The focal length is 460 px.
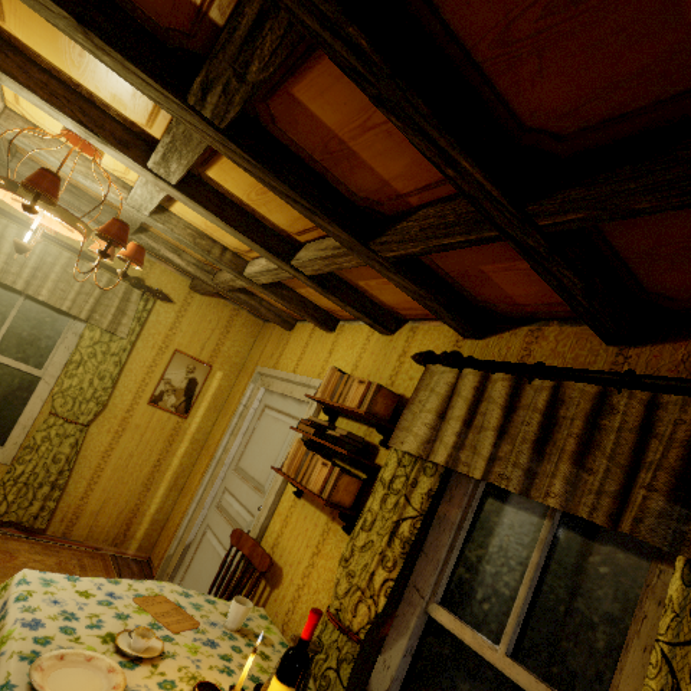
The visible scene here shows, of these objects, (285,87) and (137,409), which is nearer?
(285,87)

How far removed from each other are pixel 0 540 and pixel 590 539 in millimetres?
4737

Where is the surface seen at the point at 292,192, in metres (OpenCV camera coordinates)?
(-0.20, -0.61, 1.95)

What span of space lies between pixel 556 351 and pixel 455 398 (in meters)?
0.51

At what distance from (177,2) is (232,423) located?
12.3 feet

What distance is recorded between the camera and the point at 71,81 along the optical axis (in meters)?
2.23

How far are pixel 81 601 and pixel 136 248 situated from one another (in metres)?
1.86

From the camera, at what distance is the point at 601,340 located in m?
1.95

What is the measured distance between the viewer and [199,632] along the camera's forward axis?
213 cm

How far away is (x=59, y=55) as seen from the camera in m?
2.07

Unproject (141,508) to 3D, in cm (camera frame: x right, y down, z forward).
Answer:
(-213, 174, 486)

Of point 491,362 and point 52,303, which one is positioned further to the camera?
point 52,303

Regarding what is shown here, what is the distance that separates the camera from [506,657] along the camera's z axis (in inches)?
64.1

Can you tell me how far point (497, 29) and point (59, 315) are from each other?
182 inches

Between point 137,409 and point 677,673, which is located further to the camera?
point 137,409

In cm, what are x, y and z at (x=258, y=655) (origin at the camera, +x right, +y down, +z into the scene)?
(-42, 150, 212)

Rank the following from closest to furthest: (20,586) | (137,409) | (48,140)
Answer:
(20,586), (48,140), (137,409)

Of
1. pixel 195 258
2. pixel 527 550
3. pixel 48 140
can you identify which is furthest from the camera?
pixel 195 258

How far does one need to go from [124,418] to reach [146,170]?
3.07 meters

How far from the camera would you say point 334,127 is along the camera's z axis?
5.44 ft

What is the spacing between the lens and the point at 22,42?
211cm

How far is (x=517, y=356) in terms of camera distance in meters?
2.28

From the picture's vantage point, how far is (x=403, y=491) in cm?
220
